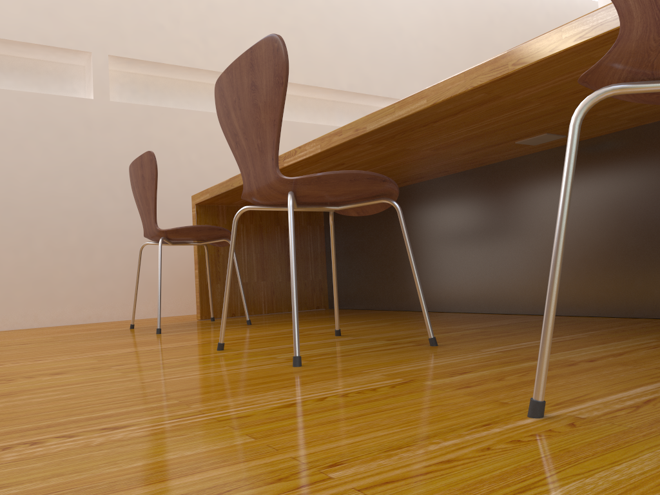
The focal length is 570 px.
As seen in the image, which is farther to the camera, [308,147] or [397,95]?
[397,95]

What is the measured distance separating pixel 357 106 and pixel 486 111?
301 cm

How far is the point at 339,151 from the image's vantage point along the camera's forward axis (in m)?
1.77

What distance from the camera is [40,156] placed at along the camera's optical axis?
2944 mm

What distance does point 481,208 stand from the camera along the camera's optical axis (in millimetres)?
2174

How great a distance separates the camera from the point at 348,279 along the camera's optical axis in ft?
9.67

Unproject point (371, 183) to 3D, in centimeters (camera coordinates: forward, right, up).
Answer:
(130, 9, 15)

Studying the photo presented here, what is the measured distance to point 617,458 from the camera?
1.63ft

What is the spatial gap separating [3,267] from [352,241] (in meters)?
1.73

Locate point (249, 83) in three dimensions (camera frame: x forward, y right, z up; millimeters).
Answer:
(1280, -180, 367)

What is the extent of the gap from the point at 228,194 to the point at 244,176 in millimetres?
1150

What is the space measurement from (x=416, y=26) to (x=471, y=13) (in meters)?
0.66

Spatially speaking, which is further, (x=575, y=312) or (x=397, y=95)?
(x=397, y=95)

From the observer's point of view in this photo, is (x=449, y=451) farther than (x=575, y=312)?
No

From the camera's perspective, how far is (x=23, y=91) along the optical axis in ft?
10.2

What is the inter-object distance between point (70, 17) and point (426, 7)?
265 cm

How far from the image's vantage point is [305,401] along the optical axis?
2.62 ft

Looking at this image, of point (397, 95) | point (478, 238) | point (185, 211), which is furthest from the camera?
point (397, 95)

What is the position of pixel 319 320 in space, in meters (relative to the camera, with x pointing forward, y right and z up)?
(2.29, -0.04, -0.29)

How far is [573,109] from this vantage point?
145 centimetres

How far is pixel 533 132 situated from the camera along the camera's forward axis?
1665 millimetres

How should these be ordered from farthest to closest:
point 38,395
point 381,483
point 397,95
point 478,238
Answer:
point 397,95
point 478,238
point 38,395
point 381,483

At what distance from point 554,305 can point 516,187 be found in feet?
4.86
